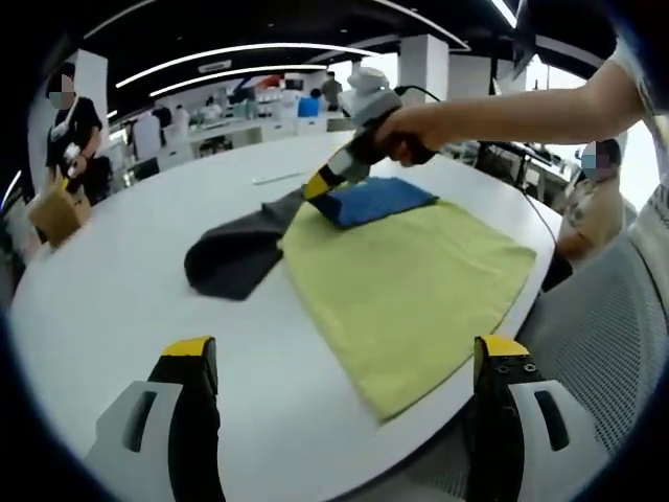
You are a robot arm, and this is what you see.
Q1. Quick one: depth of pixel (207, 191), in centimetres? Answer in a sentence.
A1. Pixel (207, 191) is at a depth of 49.8 centimetres.

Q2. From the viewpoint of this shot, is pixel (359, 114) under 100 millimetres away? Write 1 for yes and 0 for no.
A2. 0

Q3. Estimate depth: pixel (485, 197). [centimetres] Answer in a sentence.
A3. Measured from the camera, pixel (485, 197) is 48.9 centimetres away.

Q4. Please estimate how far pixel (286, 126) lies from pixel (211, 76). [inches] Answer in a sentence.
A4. From pixel (286, 126) to pixel (211, 76) it is 183.5 inches.

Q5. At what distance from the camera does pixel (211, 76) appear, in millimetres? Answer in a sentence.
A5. From where the picture was taken, pixel (211, 76) is about 3839 millimetres away.

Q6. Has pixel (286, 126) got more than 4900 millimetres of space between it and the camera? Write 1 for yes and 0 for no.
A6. 0

